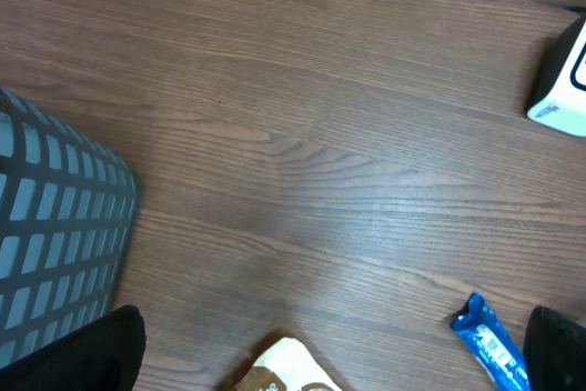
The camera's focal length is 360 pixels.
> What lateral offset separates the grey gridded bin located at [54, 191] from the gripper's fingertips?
18.7 cm left, more or less.
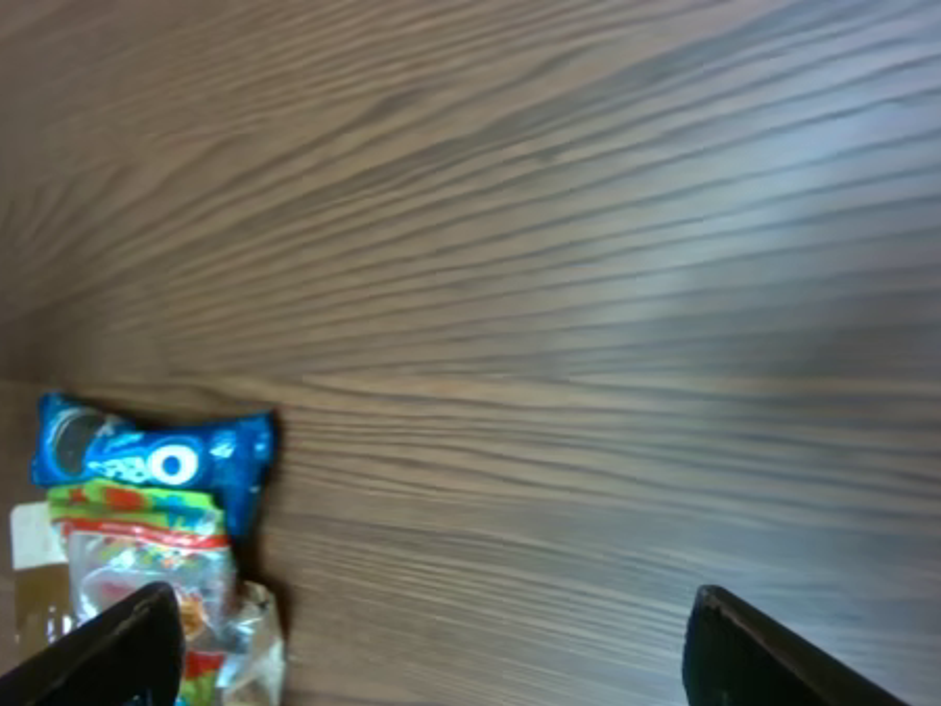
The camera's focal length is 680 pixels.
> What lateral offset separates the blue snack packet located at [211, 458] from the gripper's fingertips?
11.0 cm left, more or less.
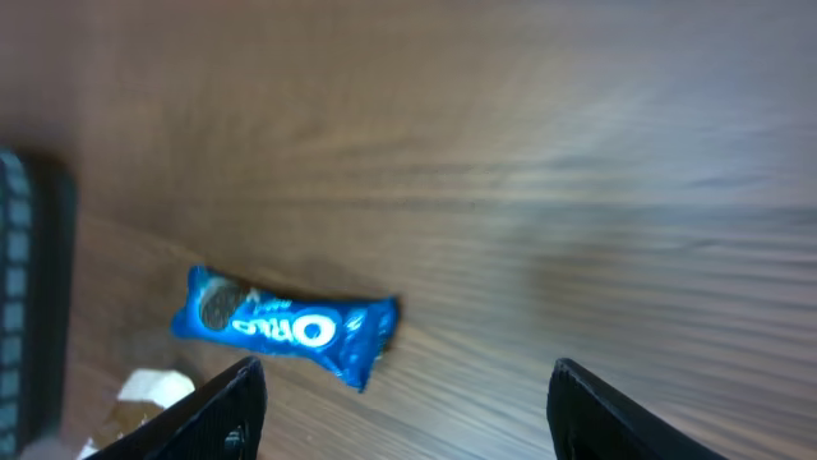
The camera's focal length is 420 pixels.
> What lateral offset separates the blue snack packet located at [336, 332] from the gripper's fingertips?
4.5 cm left, more or less.
